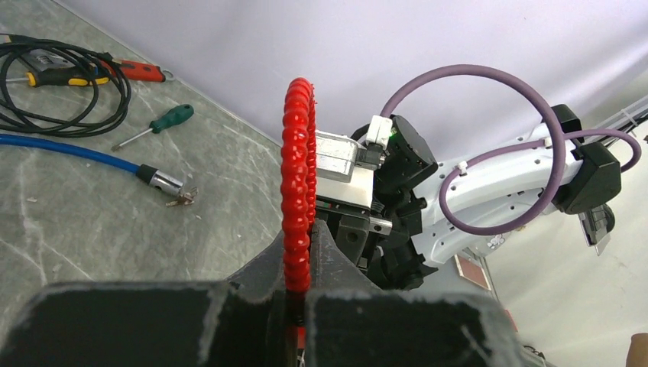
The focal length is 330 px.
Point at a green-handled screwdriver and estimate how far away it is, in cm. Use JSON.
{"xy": [181, 112], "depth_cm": 55.1}
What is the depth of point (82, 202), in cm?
39.4
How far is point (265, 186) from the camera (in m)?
0.613
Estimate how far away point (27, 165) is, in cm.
38.0
